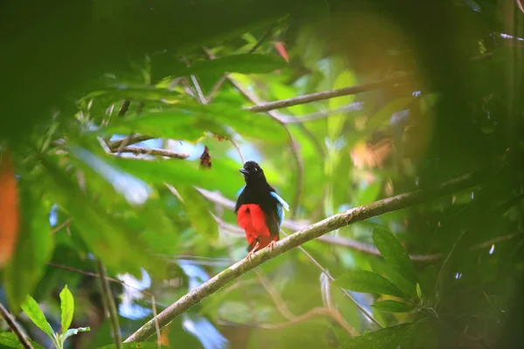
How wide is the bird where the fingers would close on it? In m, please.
The width across the bird works out to 0.1m.
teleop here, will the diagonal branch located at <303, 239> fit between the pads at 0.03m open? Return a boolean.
true
